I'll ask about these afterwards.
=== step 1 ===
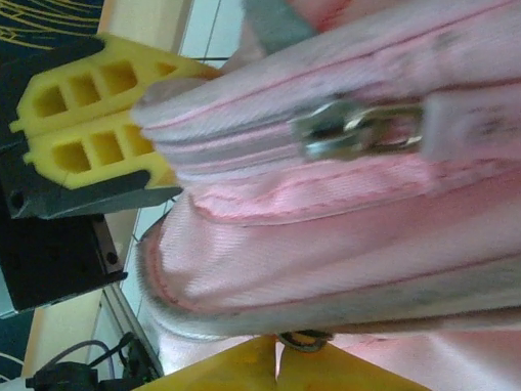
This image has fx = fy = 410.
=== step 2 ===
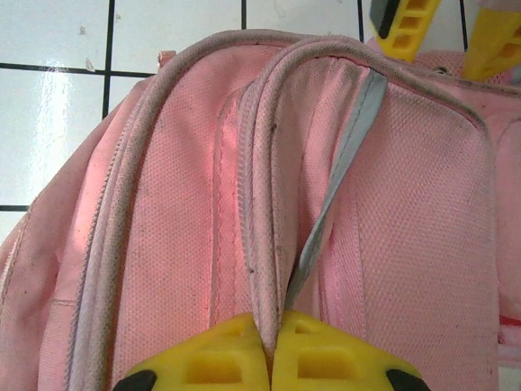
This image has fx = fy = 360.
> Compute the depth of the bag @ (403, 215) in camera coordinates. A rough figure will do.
0.14 metres.
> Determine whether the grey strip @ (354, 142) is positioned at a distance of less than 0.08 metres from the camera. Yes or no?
No.
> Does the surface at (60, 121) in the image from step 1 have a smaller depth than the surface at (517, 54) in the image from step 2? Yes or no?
Yes.
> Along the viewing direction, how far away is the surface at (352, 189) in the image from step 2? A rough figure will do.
0.14 metres.
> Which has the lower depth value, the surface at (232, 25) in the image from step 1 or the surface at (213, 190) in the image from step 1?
The surface at (213, 190) in the image from step 1.
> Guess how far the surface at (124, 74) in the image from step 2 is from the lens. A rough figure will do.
0.26 metres.
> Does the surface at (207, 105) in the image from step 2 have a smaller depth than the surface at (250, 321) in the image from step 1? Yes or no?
No.
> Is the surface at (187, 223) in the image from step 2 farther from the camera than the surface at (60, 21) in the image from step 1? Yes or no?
No.
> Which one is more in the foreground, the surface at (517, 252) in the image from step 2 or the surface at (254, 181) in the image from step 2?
The surface at (254, 181) in the image from step 2.
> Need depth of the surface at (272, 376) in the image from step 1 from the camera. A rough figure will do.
0.07 metres.
